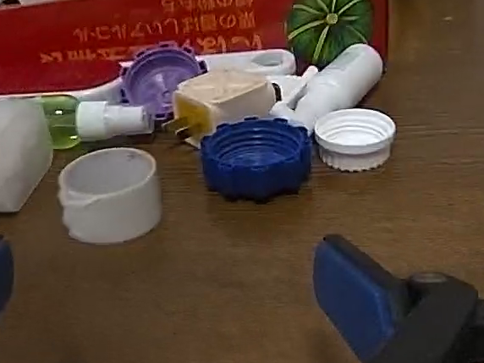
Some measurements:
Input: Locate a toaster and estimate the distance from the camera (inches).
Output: toaster not visible
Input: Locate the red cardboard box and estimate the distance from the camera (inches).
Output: 154,36, 16.6in
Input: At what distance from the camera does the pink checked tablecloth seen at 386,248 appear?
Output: not visible
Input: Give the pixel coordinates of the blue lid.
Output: 255,157
